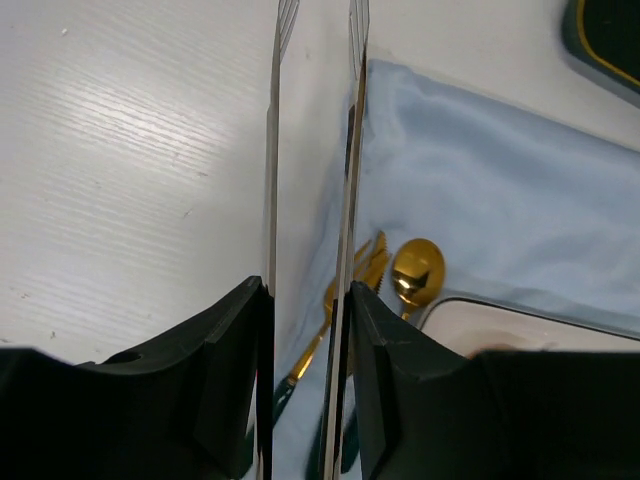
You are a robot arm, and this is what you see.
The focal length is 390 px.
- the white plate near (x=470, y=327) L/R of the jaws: right
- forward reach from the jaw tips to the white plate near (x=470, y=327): 4.5 centimeters
